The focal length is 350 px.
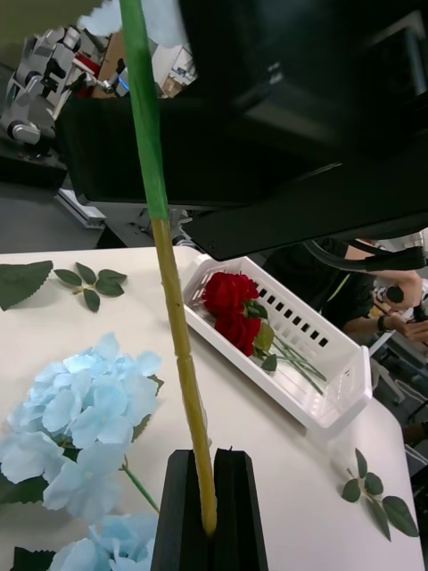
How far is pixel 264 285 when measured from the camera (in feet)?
2.676

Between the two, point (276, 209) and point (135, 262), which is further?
point (135, 262)

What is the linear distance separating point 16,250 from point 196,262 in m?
1.623

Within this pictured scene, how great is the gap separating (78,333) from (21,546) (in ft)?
0.830

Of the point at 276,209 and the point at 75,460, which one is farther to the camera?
the point at 75,460

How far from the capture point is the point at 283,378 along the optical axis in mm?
670

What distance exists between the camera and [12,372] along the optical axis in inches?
14.30

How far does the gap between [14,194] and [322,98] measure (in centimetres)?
269.6

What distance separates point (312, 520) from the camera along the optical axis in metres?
0.430

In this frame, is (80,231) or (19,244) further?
(80,231)

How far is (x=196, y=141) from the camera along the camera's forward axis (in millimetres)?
92

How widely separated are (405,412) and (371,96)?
3875mm

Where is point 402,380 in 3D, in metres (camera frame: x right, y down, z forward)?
(2.092, 1.042, 3.811)

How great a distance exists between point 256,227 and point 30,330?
15.49 inches

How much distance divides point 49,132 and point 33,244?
3.889 feet

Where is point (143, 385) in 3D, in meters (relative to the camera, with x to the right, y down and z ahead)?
(-0.056, 0.082, 0.286)

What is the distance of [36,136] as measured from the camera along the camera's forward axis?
8.203 feet

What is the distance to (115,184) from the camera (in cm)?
9.0

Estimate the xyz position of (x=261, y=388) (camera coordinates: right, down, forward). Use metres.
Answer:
(0.082, 0.171, 0.582)

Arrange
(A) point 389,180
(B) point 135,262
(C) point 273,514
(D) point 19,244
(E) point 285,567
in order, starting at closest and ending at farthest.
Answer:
(A) point 389,180 → (E) point 285,567 → (C) point 273,514 → (B) point 135,262 → (D) point 19,244

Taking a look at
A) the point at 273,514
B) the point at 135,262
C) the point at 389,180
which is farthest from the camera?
the point at 135,262

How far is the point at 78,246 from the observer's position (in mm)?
2285

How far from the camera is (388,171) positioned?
0.086 metres
